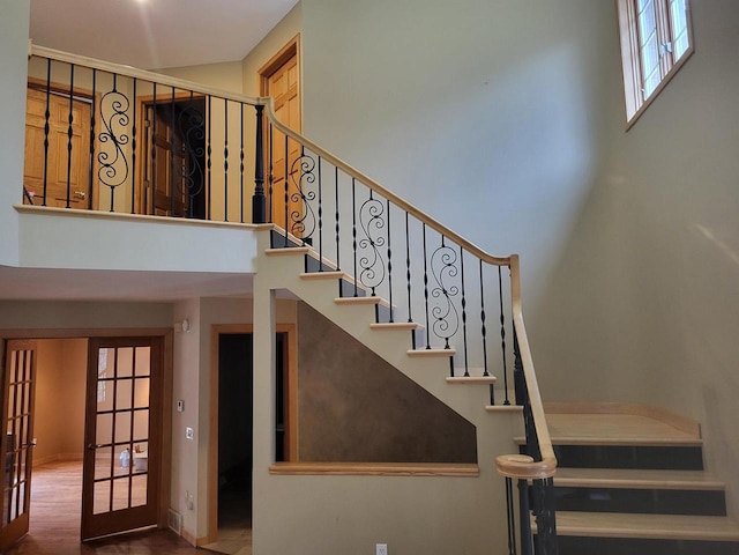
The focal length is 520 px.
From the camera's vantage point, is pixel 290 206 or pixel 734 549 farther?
pixel 290 206

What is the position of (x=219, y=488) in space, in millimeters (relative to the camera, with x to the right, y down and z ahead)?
(-1907, 2688, 6621)

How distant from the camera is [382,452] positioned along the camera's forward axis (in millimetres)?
4727

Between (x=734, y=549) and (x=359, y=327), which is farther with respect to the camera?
(x=359, y=327)

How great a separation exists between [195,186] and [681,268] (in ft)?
18.7

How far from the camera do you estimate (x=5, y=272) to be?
10.2 feet

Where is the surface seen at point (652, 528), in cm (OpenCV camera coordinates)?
(146, 130, 268)

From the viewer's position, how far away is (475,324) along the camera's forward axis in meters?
4.56

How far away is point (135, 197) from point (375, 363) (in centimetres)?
353

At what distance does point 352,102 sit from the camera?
5.03m

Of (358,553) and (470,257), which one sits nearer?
(358,553)

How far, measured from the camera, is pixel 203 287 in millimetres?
4312

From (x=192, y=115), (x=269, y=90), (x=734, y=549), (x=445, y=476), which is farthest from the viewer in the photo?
(x=269, y=90)

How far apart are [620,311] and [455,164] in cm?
190

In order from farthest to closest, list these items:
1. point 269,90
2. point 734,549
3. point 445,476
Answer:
point 269,90 > point 445,476 > point 734,549

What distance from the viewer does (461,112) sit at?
480cm

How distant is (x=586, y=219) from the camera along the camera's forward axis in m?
4.49

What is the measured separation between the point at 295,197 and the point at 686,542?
13.3 ft

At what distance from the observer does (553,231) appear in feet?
14.9

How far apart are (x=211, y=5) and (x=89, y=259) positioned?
326 centimetres

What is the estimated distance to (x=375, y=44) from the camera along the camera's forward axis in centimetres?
504

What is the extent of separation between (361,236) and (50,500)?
5.34m

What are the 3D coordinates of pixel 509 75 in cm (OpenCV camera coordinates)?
(128, -183, 473)
